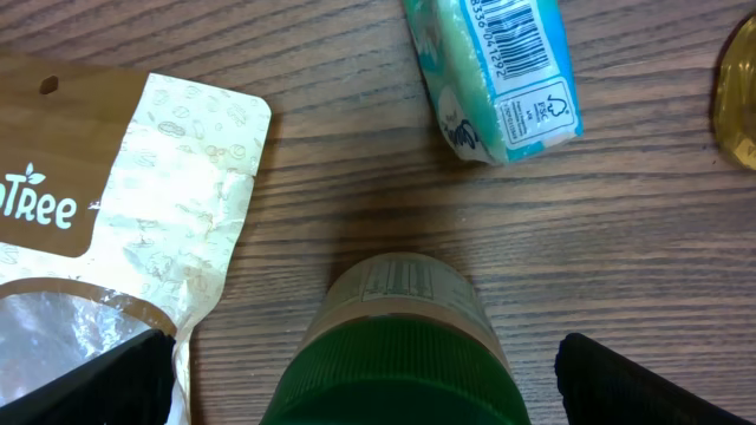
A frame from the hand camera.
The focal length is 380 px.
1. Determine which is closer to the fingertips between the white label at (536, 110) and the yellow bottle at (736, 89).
white label
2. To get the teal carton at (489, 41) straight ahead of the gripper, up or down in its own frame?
up
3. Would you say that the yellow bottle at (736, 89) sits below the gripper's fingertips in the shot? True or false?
False
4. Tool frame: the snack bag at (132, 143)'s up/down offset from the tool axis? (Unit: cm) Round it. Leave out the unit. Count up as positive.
+4
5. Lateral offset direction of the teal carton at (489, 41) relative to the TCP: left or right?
right
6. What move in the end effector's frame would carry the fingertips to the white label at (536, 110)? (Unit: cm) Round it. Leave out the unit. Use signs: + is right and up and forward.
[+4, +6, +2]
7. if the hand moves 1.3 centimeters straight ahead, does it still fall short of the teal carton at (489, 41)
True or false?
True
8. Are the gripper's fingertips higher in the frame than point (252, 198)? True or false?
False
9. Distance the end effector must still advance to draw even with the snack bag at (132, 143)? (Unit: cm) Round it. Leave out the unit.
5
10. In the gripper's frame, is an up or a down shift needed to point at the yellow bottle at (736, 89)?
up
